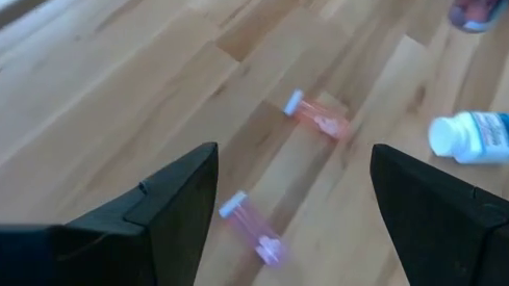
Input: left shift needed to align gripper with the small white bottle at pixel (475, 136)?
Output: no
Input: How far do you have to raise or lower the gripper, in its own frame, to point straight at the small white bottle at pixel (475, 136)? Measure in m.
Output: 0.091 m down
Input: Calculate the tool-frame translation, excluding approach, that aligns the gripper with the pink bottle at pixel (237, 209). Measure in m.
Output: 0.039 m left, 0.133 m down
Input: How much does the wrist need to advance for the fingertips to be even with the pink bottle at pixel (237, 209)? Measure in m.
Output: 0.147 m
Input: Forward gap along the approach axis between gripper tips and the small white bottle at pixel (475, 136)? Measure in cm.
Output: 20.4 cm
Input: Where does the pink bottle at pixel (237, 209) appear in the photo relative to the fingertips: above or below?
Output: below
